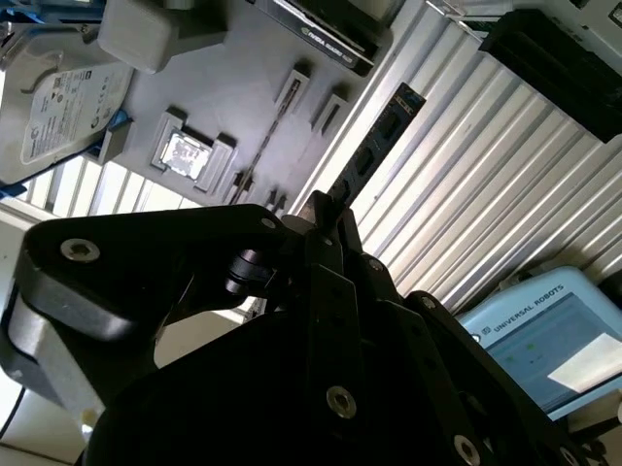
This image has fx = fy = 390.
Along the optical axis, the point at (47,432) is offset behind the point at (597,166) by one hundred twenty centimetres.
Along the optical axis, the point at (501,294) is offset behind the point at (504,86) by seven centimetres.
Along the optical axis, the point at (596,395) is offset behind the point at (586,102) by twenty-eight centimetres.
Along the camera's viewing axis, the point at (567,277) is thirty-seven centimetres out.
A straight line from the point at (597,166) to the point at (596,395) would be thirty centimetres long.
